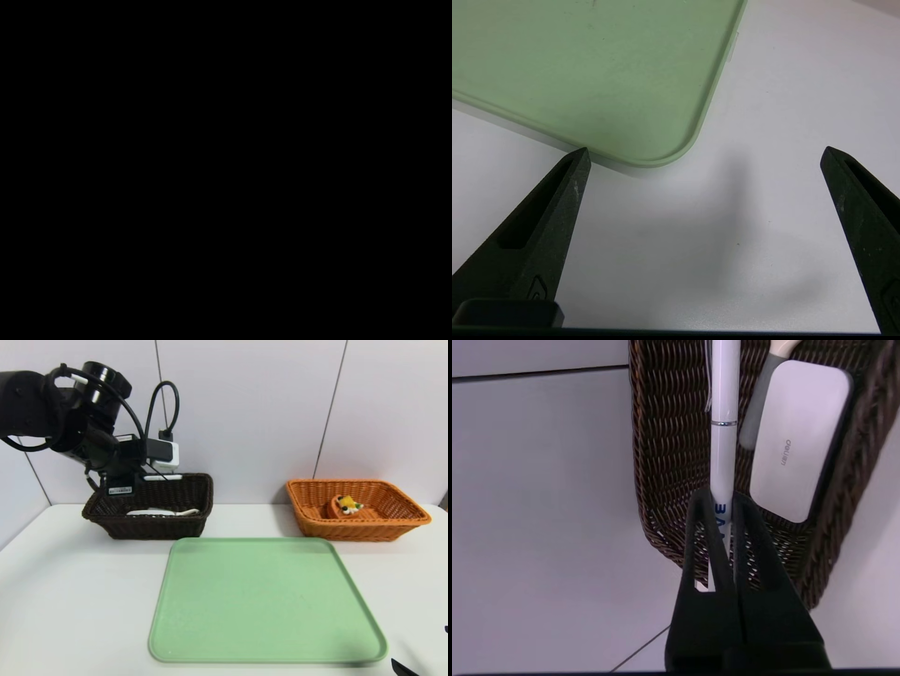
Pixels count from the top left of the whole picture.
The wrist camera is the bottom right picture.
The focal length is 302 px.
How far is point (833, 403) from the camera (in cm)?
20.8
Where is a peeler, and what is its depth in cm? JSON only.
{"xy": [759, 405], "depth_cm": 25.1}
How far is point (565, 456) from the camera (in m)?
0.243
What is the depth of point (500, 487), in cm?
21.5
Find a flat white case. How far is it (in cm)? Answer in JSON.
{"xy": [798, 442], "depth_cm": 23.2}
